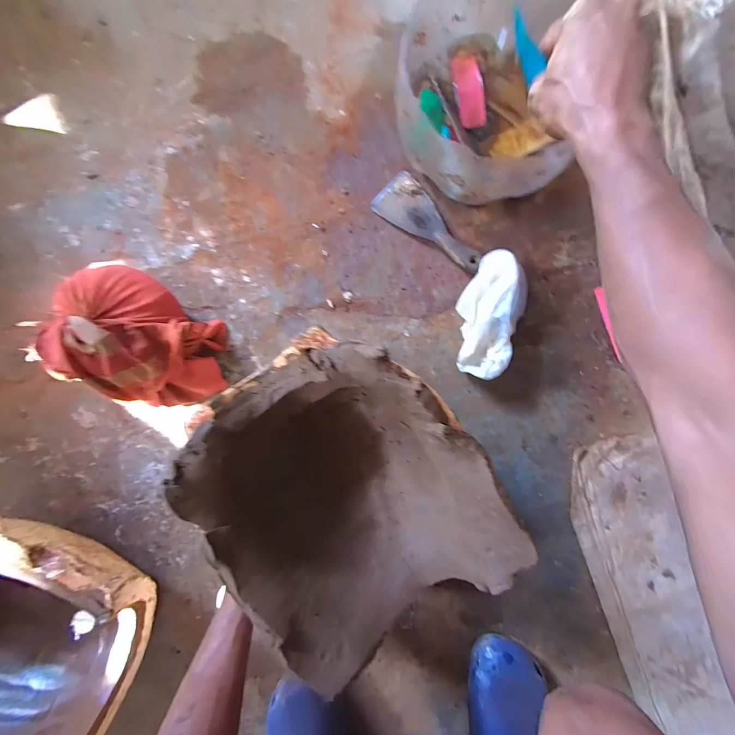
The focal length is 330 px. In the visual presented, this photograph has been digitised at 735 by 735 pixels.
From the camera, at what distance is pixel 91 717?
396 mm

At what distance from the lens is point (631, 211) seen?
24.3 centimetres

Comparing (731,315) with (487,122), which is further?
(487,122)

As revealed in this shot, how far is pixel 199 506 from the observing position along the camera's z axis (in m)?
0.330

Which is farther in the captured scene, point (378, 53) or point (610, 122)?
point (378, 53)

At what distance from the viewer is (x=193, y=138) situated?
49.0 centimetres

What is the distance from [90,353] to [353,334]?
0.325 m

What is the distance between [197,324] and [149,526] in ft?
1.056

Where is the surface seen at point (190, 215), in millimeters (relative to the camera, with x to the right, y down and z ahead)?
(-267, -228, 488)

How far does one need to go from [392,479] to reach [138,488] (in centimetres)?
39.2

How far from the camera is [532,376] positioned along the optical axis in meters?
0.474

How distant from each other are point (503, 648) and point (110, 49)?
3.413ft

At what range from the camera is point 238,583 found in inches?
13.09

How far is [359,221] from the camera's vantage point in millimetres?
487

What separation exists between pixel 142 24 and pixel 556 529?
0.966 meters

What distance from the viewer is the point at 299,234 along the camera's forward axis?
483 millimetres

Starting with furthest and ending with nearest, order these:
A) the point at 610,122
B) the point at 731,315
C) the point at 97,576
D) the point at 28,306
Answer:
the point at 28,306
the point at 97,576
the point at 610,122
the point at 731,315

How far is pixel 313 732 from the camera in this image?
0.461 metres

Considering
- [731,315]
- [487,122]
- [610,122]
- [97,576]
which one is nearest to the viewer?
[731,315]

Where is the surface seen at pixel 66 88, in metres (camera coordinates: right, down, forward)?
(-0.452, -0.420, 0.488)

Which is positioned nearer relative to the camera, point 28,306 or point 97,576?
point 97,576

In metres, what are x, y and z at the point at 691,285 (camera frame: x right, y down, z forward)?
(0.225, -0.057, 0.226)

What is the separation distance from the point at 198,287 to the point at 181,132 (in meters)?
0.234
